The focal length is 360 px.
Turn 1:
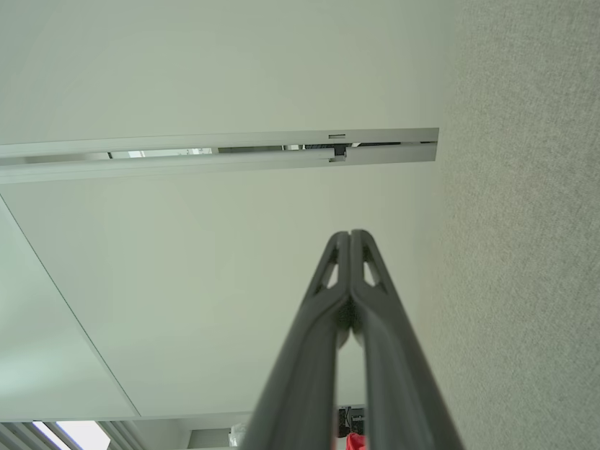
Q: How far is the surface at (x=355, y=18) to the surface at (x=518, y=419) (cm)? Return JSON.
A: {"result_cm": 63.0}
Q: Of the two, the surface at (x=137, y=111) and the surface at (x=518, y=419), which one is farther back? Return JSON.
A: {"result": "surface at (x=137, y=111)"}
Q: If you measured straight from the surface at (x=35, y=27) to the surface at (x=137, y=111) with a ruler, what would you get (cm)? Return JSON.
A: {"result_cm": 21.1}
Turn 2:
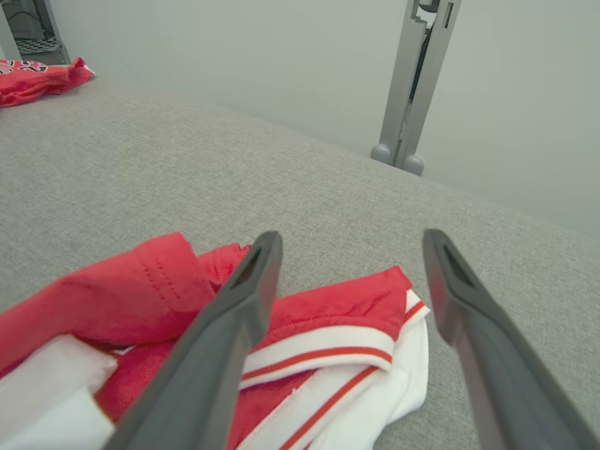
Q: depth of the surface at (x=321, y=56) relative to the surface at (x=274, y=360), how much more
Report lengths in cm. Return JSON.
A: {"result_cm": 47.9}
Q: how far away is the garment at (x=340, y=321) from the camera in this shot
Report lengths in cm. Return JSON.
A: {"result_cm": 17.9}
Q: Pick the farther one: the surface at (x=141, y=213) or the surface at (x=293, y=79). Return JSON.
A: {"result": "surface at (x=293, y=79)"}
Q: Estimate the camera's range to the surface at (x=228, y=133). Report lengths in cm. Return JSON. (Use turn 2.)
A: {"result_cm": 41.6}
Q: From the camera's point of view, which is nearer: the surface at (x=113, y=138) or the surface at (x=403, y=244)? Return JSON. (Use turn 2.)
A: {"result": "surface at (x=403, y=244)"}
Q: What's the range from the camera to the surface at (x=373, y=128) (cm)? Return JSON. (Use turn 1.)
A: {"result_cm": 72.1}
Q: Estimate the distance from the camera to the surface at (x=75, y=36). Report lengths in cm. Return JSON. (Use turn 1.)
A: {"result_cm": 65.6}
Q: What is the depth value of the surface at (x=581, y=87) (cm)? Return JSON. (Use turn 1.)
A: {"result_cm": 16.0}
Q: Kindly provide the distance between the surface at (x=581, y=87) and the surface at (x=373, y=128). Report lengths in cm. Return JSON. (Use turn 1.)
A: {"result_cm": 57.5}
